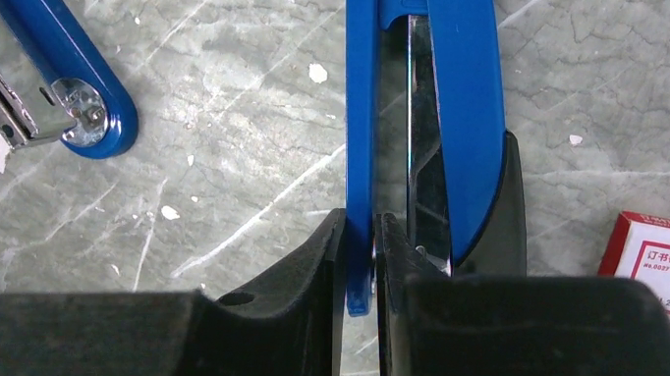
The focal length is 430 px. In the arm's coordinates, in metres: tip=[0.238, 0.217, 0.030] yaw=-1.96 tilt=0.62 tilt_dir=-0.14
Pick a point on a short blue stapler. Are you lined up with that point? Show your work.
Short blue stapler: pixel (452, 83)
Where the gripper would land if it went straight down: (376, 199)
Gap right in the image: about 0.029 m
Gap up in the image: about 0.049 m
Image right, in the arm's axes = (cos(yaw), sin(yaw)) = (cos(-1.96), sin(-1.96)) = (-0.379, -0.925)
Image up, in the arm's axes = (-sin(yaw), cos(yaw)) = (0.925, -0.379)
Move = gap right * image right + gap up * image up = 0.029 * (-0.379, -0.925) + 0.049 * (0.925, -0.379) = (0.034, -0.045) m
Goal = tip + move = (0.238, 0.217) + (0.034, -0.045) = (0.272, 0.172) m
Distance to move = sqrt(0.034^2 + (-0.045)^2) = 0.056 m
Lined up (within 0.02 m)? 0.056 >= 0.02, so no
